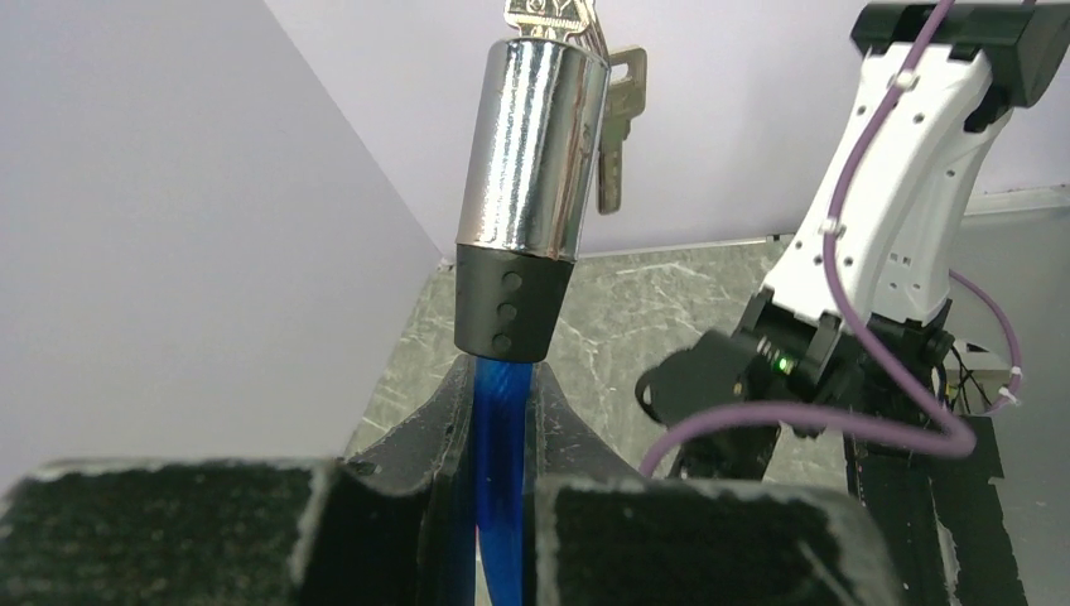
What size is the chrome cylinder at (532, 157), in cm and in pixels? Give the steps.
Physical span ≈ 3.9 cm
Endpoints: (516, 251), (553, 40)
Span in pixels = √((553 − 516)² + (251 − 40)²) = 214 px
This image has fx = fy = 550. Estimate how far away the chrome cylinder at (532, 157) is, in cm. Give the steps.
Distance = focal length × physical span ÷ span in pixels = 550 × 3.9 ÷ 214 = 10.0 cm
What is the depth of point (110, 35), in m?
0.588
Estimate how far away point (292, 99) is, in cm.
80.3
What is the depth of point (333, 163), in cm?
87.3
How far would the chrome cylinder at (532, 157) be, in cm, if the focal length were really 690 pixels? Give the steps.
Distance = focal length × physical span ÷ span in pixels = 690 × 3.9 ÷ 214 = 12.6 cm
